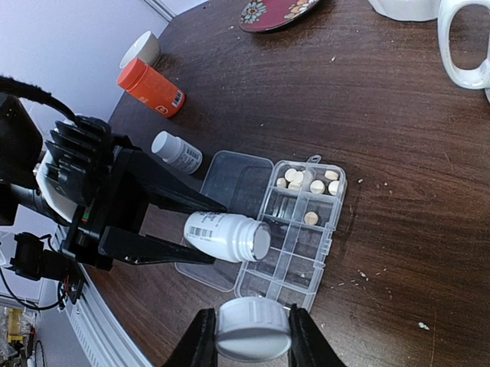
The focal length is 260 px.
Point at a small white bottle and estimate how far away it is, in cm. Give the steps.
Location: (178, 153)
Endpoints: (153, 140), (199, 165)
Apparent size = sqrt((199 - 153)**2 + (165 - 140)**2) = 52 px
Real size ~ 6.4 cm
Distance from the camera = focal length * real size / apparent size = 260 * 6.4 / 52 = 32.0 cm
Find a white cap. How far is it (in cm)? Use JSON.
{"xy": [253, 326], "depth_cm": 7.6}
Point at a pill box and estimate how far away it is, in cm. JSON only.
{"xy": [240, 181], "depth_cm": 27.1}
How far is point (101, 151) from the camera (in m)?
0.106
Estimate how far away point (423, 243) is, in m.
0.154
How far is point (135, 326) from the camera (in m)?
0.284
